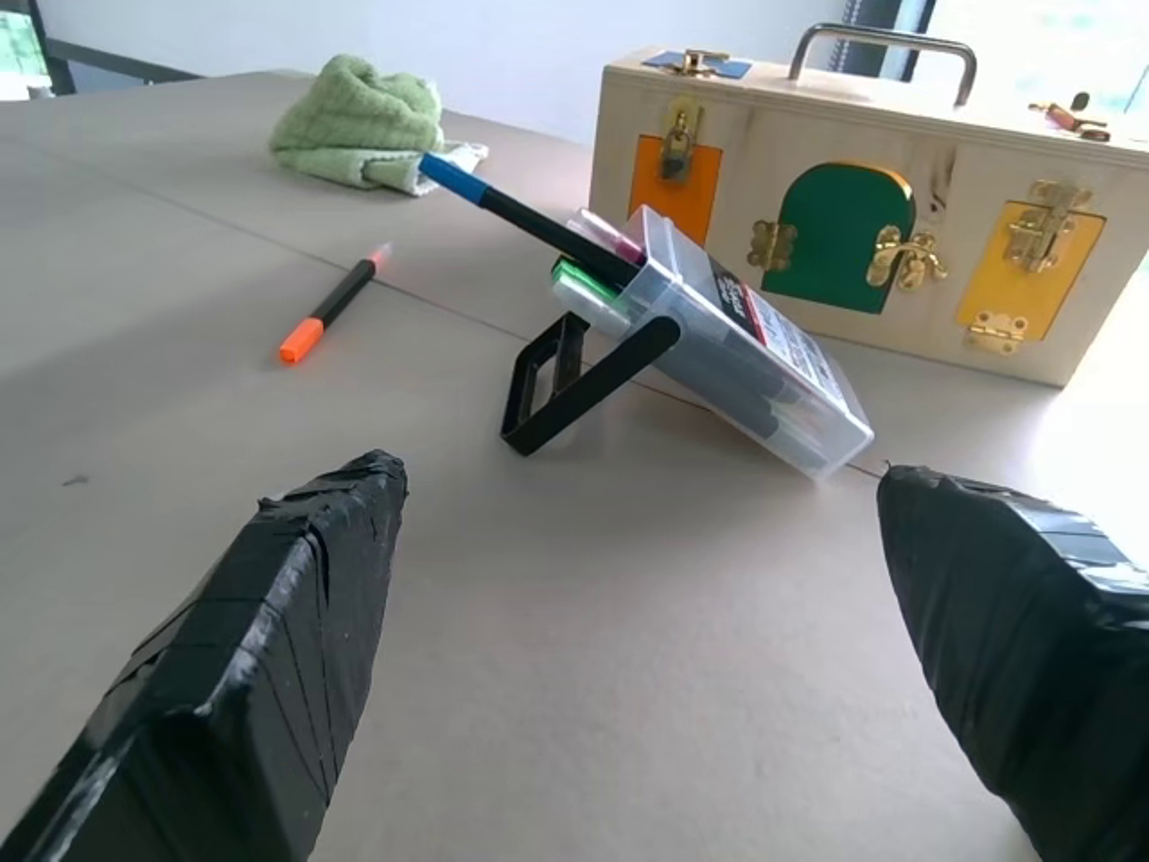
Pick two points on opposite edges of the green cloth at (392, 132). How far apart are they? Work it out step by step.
Actual size ≈ 15.4 cm
Edges: (296, 105), (480, 158)
Size in pixels = √((480 − 296)² + (158 − 105)²) = 191 px
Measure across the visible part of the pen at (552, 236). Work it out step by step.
Actual size ≈ 9.7 cm
Edges: (420, 164), (631, 280)
Size in pixels = √((631 − 420)² + (280 − 164)²) = 241 px
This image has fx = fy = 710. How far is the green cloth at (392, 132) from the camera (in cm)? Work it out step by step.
Distance from the camera = focal length × actual size ÷ size in pixels = 710 × 15.4 ÷ 191 = 57.2 cm
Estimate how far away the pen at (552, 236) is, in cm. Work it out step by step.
Distance from the camera = focal length × actual size ÷ size in pixels = 710 × 9.7 ÷ 241 = 28.6 cm
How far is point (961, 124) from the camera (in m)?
0.356
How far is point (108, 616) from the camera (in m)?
0.231
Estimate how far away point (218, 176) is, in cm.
56.0
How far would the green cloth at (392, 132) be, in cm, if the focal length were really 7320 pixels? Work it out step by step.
Distance from the camera = focal length × actual size ÷ size in pixels = 7320 × 15.4 ÷ 191 = 590.2 cm
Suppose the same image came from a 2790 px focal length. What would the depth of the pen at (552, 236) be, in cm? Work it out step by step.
Distance from the camera = focal length × actual size ÷ size in pixels = 2790 × 9.7 ÷ 241 = 112.3 cm
